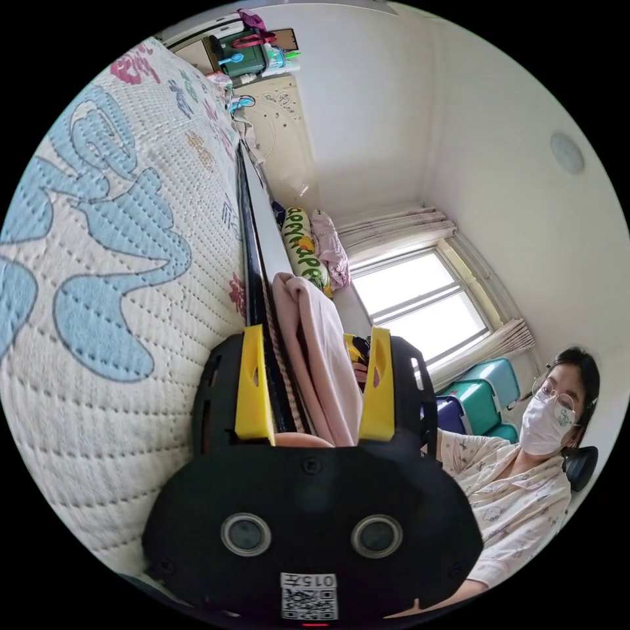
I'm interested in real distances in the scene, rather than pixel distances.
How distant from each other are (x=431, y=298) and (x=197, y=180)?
8.742ft

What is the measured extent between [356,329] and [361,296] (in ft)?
2.12

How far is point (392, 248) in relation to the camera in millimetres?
2254

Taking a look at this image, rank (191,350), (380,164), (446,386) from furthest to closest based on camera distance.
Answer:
1. (380,164)
2. (446,386)
3. (191,350)

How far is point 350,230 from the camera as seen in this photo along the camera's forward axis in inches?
96.15

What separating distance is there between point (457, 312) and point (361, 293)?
4.502ft

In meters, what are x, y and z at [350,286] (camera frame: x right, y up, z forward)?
(0.359, 0.420, 2.135)

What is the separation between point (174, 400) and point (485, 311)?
313.5 centimetres

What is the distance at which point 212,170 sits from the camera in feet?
0.71

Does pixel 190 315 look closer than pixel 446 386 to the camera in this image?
Yes

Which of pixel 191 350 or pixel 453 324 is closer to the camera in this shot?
pixel 191 350

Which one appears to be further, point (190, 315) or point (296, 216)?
point (296, 216)

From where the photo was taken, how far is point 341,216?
262.0cm

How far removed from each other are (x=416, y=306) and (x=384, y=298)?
0.43 meters

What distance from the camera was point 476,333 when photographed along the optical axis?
77.49 inches

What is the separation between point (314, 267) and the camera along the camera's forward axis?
5.224 ft

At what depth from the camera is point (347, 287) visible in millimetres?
2133

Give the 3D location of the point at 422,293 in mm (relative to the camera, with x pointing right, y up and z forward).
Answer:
(1402, 390, 2288)

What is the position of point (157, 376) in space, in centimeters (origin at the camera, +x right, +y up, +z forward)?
(-8.4, -2.8, 7.1)

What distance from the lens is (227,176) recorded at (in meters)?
0.30

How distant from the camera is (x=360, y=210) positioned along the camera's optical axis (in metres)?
2.62

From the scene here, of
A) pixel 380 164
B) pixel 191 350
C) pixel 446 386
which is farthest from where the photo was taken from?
pixel 380 164

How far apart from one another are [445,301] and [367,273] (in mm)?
1167
